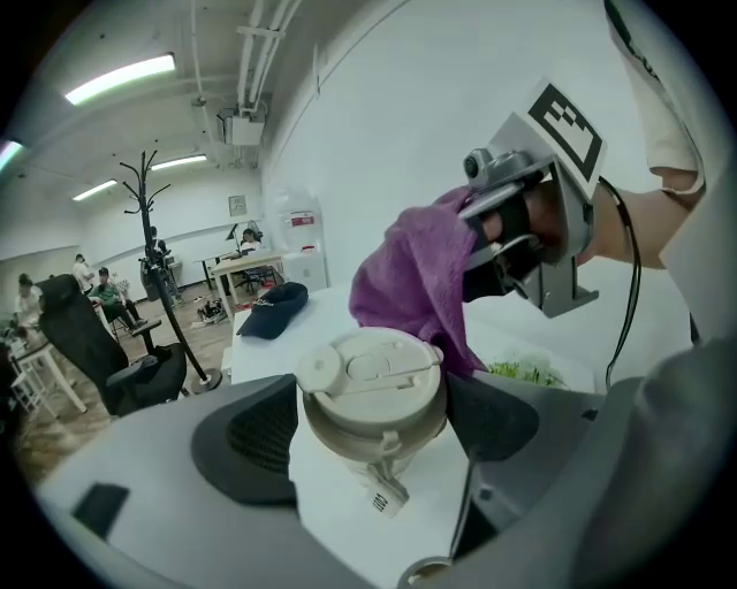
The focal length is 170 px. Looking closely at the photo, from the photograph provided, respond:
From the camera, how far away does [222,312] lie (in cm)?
208.9

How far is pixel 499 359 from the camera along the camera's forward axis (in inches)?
12.01

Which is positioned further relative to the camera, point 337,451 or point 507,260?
point 507,260

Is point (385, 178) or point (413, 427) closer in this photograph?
point (413, 427)

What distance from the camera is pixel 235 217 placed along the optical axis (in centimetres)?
379.4

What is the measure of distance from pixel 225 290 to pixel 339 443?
3.836 m

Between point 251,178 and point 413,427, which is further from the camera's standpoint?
point 251,178

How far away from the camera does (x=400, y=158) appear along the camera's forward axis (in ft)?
1.827

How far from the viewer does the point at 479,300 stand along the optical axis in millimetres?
459

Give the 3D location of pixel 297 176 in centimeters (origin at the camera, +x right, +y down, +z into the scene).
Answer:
(-72.7, -116.1, 147.2)

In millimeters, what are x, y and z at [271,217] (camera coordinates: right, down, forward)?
(-2176, -1634, 3336)

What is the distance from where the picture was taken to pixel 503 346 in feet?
1.116

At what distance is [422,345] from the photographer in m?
0.089

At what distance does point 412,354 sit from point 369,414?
0.120 ft

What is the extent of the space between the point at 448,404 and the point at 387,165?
0.791 m

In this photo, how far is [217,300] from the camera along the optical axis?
89.47 inches

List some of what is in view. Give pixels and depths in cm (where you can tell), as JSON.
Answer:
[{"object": "cloth", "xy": [415, 277]}, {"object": "beige flip lid", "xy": [371, 371], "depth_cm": 8.2}, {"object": "cup", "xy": [371, 429], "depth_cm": 6.4}]

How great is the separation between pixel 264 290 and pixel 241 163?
4455 millimetres
